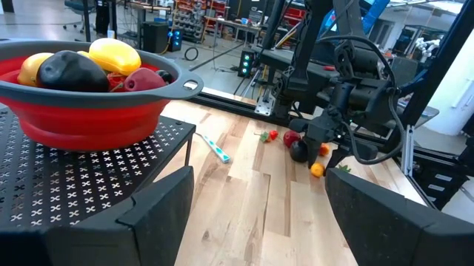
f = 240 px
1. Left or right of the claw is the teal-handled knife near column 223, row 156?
left
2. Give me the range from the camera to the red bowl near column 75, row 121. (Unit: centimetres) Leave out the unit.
19.5
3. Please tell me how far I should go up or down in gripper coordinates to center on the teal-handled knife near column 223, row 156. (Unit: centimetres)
down by 12.8
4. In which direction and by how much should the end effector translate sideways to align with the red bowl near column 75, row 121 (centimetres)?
left by 14.5
